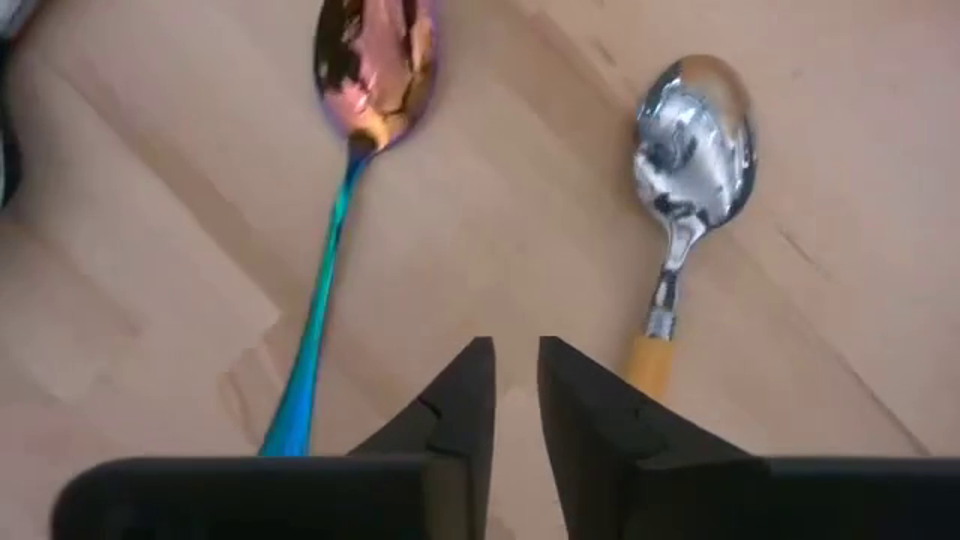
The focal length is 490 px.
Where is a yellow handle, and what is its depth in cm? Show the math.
Location: (651, 360)
Edge pixels: (629, 360), (669, 372)
Size in the image = √((669 − 629)² + (372 − 360)²) = 42 px
Actual size ≈ 1.4 cm
Depth = focal length × actual size / size in the image = 490 × 1.4 / 42 = 16.3 cm
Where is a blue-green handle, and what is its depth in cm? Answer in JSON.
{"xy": [288, 432], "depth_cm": 18.5}
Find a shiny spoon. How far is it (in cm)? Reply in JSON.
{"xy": [375, 60], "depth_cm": 15.3}
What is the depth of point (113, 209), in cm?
18.4
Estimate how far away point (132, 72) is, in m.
0.179
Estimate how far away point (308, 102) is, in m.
0.176
